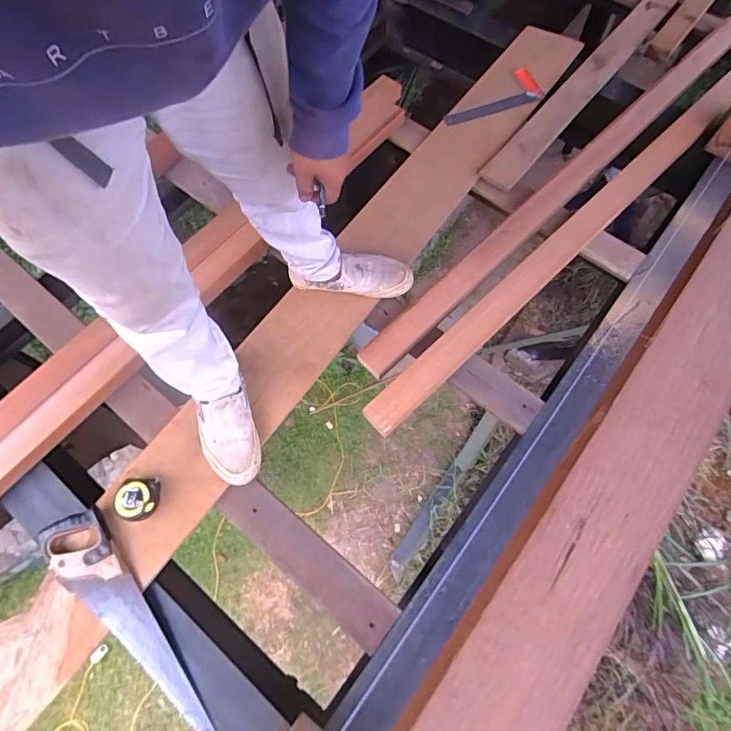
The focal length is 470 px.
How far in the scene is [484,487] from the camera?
971mm

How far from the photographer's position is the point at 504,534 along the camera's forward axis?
91.8 cm

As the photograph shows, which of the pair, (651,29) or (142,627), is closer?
(142,627)

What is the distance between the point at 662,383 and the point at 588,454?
85mm

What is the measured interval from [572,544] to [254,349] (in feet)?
2.76

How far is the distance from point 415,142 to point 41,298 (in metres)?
1.03

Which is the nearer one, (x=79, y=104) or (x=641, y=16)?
(x=79, y=104)

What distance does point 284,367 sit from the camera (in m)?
1.03

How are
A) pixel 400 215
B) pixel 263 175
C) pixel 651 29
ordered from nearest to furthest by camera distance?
pixel 263 175
pixel 400 215
pixel 651 29

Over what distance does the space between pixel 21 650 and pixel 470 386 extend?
948 mm

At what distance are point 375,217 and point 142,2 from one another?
3.244ft

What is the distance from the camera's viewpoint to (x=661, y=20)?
1.41 metres

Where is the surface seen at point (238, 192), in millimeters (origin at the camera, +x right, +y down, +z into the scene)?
(-202, -276, 742)

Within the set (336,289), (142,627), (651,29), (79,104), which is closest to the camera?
(79,104)

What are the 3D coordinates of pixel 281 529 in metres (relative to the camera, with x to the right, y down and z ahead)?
(-0.159, 0.310, 0.922)

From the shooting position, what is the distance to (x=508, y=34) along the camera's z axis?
56.61 inches

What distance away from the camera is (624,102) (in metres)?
1.34

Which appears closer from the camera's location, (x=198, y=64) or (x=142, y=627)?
(x=198, y=64)

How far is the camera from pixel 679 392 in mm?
349

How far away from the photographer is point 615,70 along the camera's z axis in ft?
4.54

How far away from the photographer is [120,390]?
1.04 m

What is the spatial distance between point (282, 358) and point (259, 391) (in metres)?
0.09

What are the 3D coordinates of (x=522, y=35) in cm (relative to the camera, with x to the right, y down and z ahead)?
(48.3, -101.9, 139.4)
